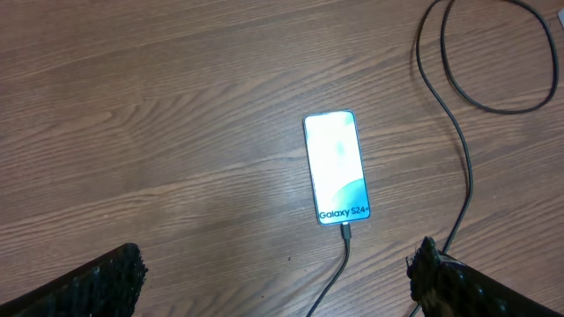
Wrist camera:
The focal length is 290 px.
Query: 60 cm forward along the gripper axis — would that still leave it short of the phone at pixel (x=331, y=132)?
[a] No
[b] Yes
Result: a
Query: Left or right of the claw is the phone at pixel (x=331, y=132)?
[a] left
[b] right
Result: b
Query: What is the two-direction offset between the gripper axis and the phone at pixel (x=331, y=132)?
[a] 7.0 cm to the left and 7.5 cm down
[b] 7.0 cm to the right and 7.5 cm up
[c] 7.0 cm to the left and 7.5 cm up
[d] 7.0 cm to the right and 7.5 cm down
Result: d
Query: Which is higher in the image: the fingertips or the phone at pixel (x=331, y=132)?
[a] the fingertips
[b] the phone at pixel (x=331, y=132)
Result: b
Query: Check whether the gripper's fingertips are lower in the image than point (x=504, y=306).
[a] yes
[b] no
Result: b
